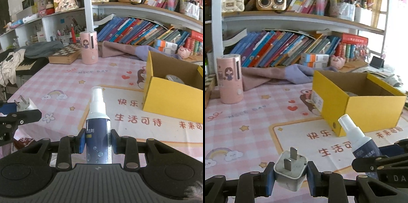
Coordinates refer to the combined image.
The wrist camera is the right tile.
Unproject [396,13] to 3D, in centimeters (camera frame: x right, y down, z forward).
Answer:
(85.1, -85.8, 120.6)

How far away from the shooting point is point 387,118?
0.462 m

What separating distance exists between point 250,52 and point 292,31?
23.8cm

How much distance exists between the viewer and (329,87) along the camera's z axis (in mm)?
458

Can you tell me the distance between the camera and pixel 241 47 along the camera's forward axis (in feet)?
2.390

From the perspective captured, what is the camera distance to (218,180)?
7.6 centimetres

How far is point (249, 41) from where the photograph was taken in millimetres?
733

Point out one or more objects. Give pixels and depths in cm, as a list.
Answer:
- white plug adapter (289, 172): 12.2 cm

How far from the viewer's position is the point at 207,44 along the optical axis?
77.2 cm

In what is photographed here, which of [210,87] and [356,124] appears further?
[210,87]

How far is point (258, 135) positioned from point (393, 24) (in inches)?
59.91

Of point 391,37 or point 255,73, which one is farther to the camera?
point 391,37

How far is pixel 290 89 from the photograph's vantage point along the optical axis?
0.678m

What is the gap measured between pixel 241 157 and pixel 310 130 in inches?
7.75

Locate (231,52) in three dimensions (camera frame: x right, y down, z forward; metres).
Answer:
(-0.357, -0.252, 0.719)

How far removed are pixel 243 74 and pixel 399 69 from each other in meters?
1.248

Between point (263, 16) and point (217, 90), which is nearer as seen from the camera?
point (217, 90)

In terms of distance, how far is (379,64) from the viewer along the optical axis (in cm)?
90.5
